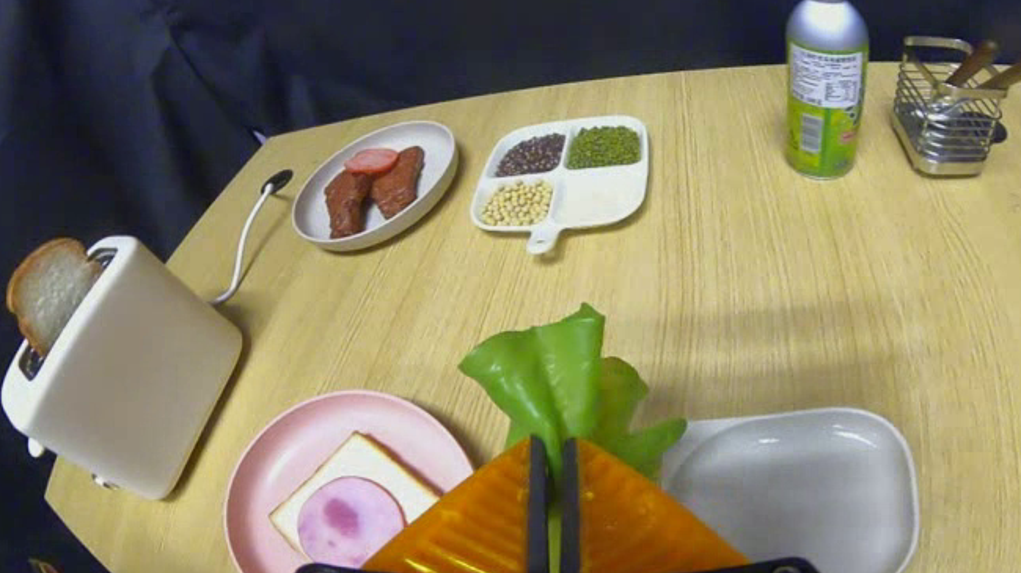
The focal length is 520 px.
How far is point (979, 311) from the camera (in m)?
0.250
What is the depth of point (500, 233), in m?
0.452
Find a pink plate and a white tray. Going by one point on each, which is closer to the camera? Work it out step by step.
Pink plate: pixel (308, 430), depth ≈ 31.1 cm
White tray: pixel (600, 192), depth ≈ 44.0 cm
Comparison: 31.1 < 44.0
Closer to the camera: pink plate
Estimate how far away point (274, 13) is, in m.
0.762
